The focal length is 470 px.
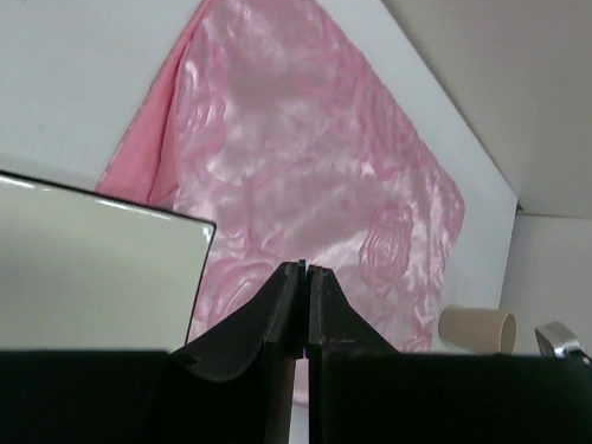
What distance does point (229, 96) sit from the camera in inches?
16.14

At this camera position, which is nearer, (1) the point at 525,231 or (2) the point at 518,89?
(2) the point at 518,89

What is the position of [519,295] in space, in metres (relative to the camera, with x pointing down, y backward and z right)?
(0.163, -1.000, 0.495)

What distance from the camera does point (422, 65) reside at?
0.667 meters

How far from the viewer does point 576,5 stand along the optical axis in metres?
0.492

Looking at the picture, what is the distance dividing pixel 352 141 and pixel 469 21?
8.84 inches

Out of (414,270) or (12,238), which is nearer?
(12,238)

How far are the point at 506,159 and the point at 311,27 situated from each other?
551mm

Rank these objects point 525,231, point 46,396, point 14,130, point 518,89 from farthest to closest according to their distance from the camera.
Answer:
1. point 525,231
2. point 518,89
3. point 14,130
4. point 46,396

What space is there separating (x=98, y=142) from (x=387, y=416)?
13.67 inches

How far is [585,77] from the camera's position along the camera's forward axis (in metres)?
0.589

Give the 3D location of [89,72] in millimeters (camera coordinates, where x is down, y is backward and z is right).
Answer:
(-104, -331, -144)

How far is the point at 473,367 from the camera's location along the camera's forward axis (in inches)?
1.30

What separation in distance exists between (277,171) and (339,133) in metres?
0.102

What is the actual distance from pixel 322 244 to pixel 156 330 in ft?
0.676

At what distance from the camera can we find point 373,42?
0.574m

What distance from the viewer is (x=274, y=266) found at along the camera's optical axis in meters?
0.460

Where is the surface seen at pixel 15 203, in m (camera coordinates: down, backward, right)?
(-0.012, -0.303, -0.177)

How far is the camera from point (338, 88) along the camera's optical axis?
510 mm

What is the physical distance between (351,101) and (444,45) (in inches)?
8.12

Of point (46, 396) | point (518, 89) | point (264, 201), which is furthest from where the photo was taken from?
point (518, 89)

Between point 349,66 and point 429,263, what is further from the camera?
point 429,263

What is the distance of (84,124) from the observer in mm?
330
